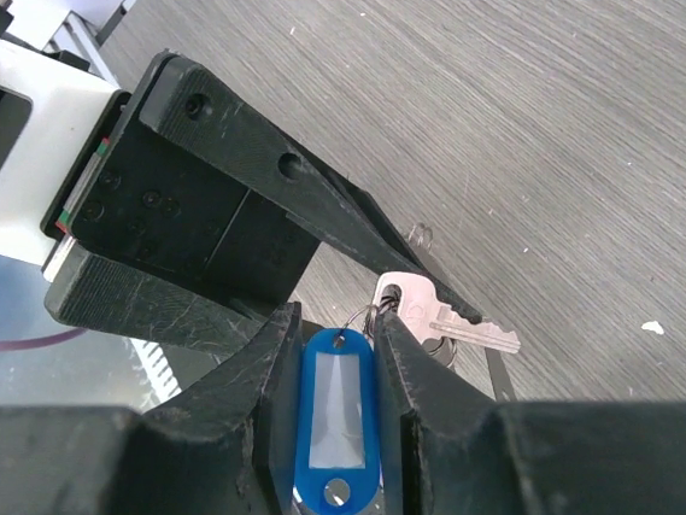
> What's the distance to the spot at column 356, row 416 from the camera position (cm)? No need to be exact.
13 cm
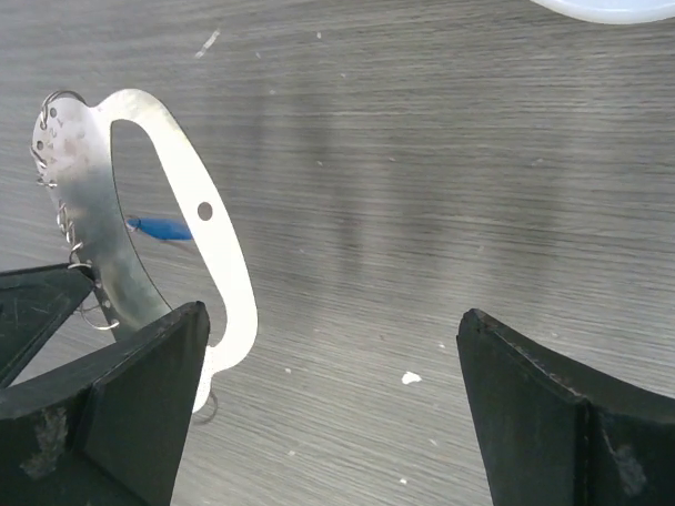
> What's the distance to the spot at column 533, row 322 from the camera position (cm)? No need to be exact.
23 cm
